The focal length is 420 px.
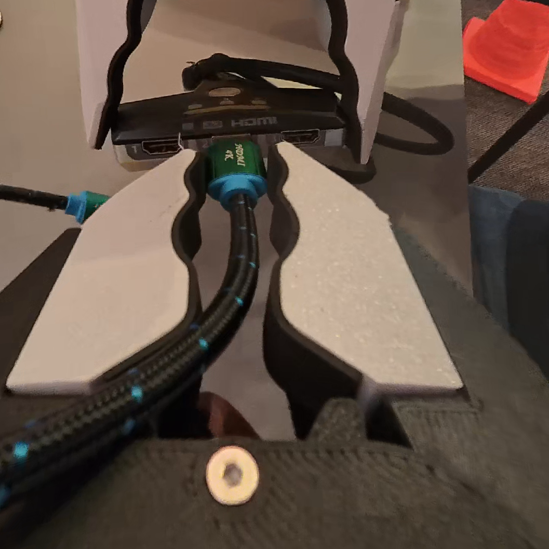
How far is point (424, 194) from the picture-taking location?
32.0 cm

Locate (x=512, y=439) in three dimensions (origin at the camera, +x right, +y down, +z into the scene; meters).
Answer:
(0.031, 0.021, 0.065)

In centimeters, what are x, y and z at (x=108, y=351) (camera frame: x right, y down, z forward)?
(-2.7, 1.2, 6.9)

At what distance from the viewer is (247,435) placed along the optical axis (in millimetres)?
245

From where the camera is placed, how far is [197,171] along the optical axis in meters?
0.114

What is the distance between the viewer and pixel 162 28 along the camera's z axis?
1.114ft

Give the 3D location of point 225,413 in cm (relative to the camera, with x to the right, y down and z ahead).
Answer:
(-2.9, 7.1, 24.6)

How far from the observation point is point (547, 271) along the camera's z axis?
1.084ft

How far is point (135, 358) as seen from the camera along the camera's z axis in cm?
6.8

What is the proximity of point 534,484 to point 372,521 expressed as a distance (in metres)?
0.023

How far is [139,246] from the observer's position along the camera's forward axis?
8.6cm

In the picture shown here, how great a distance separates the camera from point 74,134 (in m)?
0.289

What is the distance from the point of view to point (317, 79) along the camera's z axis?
0.568 ft
